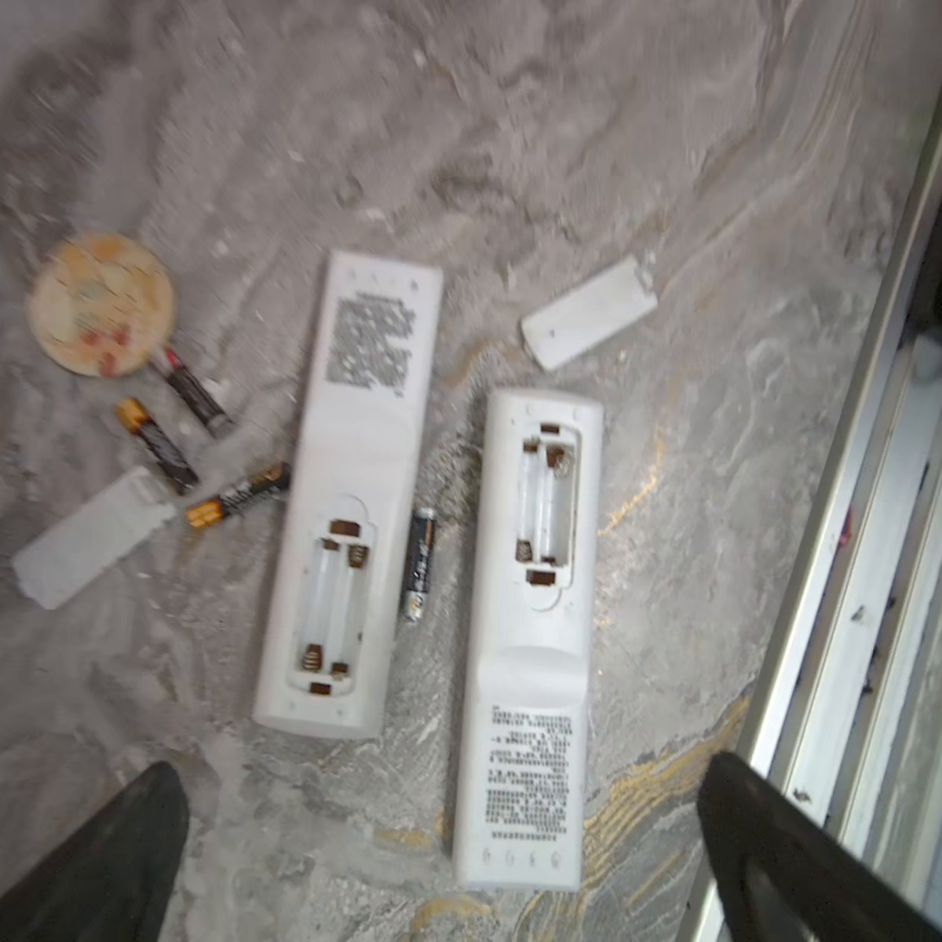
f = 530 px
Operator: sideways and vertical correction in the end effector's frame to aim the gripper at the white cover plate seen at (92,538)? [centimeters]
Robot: 13.8 centimetres to the left, 2.5 centimetres down.
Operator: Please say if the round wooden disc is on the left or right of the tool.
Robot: Left.
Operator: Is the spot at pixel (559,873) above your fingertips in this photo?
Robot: No.
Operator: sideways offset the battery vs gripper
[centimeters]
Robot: 11.3 centimetres to the left.
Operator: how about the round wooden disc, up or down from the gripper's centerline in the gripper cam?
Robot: Up.
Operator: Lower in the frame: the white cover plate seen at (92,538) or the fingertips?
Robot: The fingertips.
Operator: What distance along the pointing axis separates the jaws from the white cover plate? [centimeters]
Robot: 12.2 centimetres.
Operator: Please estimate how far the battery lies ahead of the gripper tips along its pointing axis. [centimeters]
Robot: 13.9 centimetres.
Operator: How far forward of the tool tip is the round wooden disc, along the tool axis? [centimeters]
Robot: 16.9 centimetres.
